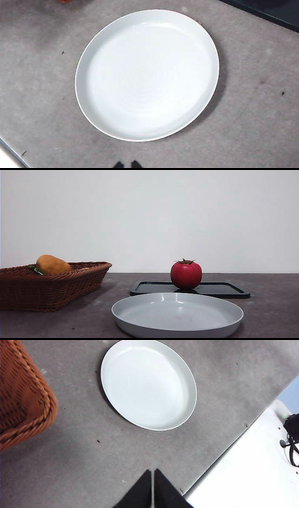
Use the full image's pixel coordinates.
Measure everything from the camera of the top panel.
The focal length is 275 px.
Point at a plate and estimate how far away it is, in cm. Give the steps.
Pixel: (147, 74)
Endpoints: (81, 108), (213, 42)
Size in the image = √((213 - 81)² + (108 - 42)²) = 148 px
Real size ≈ 18.6 cm
Depth = focal length × real size / size in the image = 275 × 18.6 / 148 = 34.6 cm
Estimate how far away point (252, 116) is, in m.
0.311
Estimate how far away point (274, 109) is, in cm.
30.7
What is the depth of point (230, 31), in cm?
35.6
